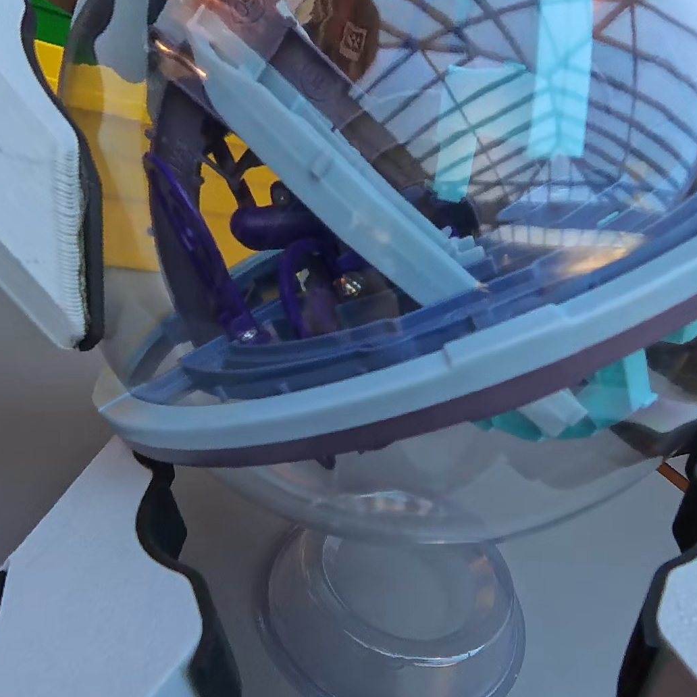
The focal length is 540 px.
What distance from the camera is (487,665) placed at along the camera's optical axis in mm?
189

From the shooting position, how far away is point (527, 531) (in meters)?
0.102

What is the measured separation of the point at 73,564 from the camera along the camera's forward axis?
0.084 metres

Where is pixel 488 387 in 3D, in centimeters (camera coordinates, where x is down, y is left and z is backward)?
(0.5, -1.7, -6.1)

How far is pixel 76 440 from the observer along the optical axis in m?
0.260

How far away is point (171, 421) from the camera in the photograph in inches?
3.22

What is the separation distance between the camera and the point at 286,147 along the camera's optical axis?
7.5 centimetres

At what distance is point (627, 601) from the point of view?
0.233 m

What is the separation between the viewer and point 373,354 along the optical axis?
0.068 meters

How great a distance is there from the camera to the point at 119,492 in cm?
9.9
